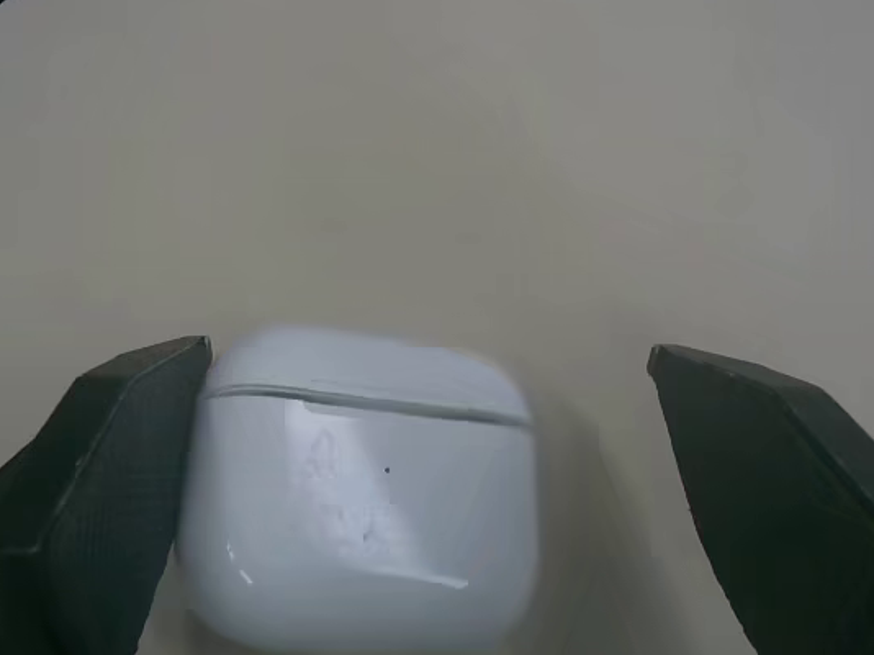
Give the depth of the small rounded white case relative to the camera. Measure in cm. 7.9 centimetres.
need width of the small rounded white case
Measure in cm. 4.5 centimetres.
